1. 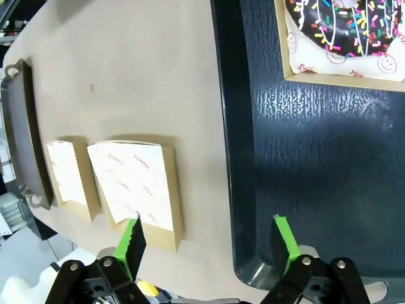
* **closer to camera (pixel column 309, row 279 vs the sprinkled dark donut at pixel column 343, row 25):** pixel column 309, row 279
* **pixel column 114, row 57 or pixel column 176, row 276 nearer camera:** pixel column 114, row 57
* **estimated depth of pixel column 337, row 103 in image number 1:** 17.1 centimeters
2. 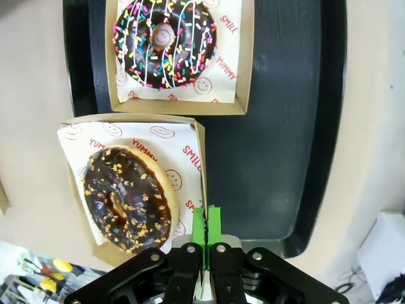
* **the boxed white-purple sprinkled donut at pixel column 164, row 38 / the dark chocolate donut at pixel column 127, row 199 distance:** 13.5 centimeters
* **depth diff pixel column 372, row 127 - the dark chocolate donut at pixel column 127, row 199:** 9.0 centimeters
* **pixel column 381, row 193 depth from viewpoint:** 121.9 centimeters
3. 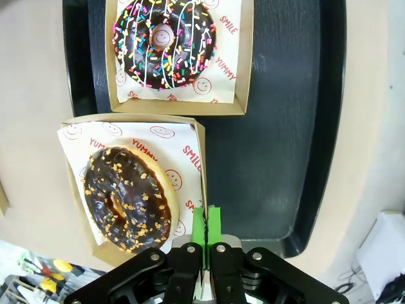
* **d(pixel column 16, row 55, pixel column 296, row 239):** 48.1 centimeters
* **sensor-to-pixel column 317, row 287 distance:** 6.9 centimeters
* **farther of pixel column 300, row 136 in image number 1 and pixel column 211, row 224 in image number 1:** pixel column 211, row 224 in image number 1
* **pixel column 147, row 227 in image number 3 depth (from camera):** 15.4 centimeters
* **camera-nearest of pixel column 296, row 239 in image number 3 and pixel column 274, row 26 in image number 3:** pixel column 274, row 26 in image number 3
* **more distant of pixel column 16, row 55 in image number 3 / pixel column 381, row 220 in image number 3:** pixel column 381, row 220 in image number 3
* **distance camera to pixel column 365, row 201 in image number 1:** 17.6 centimeters
